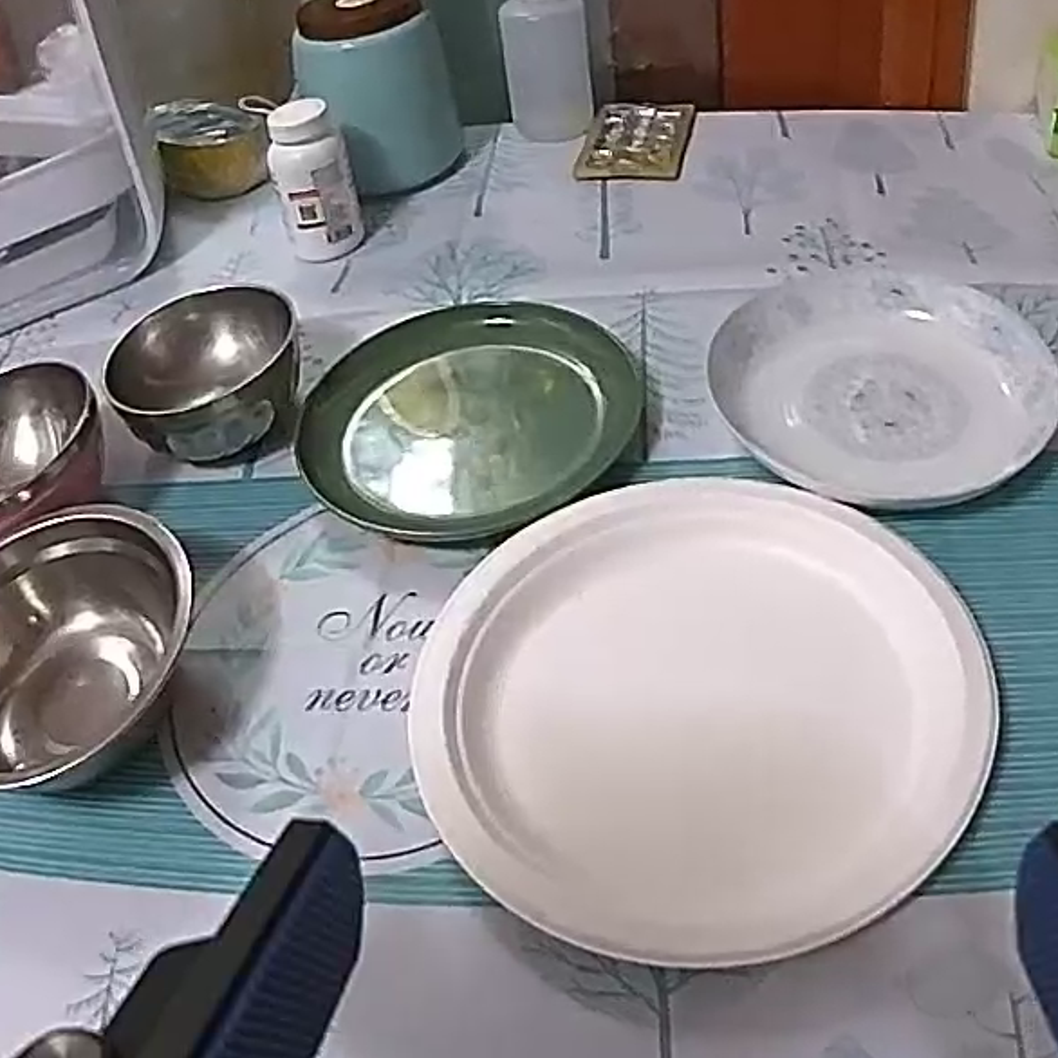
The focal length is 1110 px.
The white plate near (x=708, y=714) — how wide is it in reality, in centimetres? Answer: 22.4 cm
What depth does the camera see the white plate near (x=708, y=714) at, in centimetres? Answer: 43.1 cm
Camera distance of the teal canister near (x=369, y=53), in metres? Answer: 0.639 m
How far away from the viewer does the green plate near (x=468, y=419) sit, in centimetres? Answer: 55.3 cm
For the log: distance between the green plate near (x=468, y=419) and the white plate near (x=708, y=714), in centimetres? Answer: 21.5 cm
